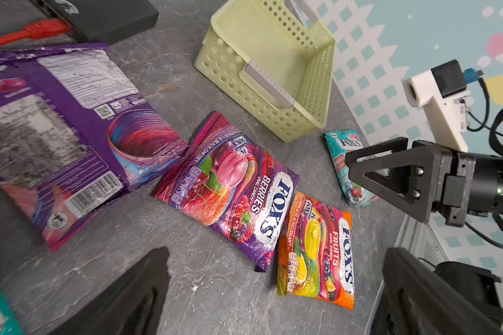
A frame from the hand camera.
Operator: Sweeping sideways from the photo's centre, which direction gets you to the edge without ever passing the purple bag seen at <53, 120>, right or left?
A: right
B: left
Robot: A
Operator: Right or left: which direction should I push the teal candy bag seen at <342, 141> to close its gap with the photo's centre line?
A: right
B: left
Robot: B
